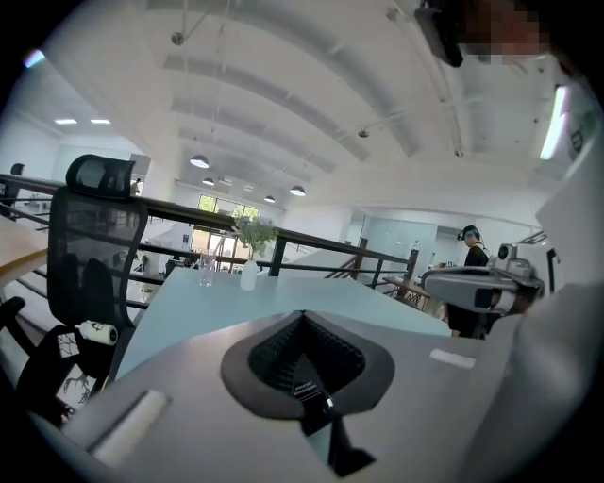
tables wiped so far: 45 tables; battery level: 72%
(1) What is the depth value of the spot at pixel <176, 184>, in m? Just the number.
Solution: 4.79
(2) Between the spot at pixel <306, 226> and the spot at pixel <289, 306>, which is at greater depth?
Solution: spot at pixel <306, 226>
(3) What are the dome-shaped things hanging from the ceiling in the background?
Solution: They are hanging pendant lamps.
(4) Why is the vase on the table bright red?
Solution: The vase on the table isn't red; it's white.
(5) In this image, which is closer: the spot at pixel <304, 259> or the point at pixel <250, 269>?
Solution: point at pixel <250, 269>
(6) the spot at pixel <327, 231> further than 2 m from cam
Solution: Yes.
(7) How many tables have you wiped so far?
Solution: 45 tables.
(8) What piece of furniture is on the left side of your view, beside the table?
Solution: An office chair.
